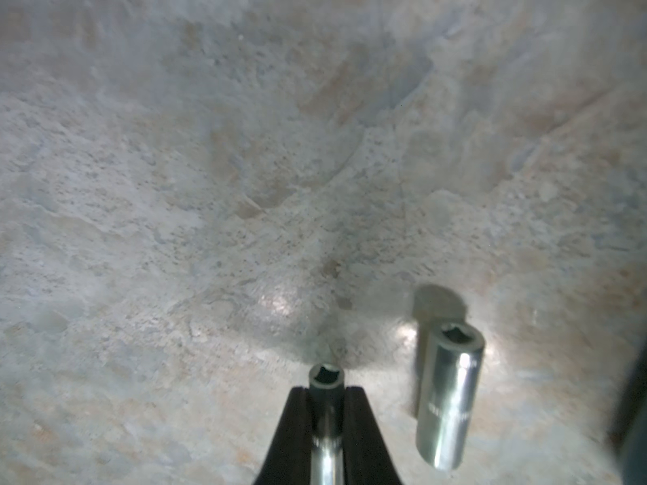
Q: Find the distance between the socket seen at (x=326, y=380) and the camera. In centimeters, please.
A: approximately 8.6 centimeters
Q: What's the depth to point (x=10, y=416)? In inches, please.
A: approximately 5.9 inches
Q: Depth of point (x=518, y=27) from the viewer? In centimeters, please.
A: approximately 6.9 centimeters
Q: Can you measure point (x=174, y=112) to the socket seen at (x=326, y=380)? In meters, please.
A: approximately 0.094 meters
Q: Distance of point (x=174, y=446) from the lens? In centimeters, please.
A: approximately 13.6 centimeters
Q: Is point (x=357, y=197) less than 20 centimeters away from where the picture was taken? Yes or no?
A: yes
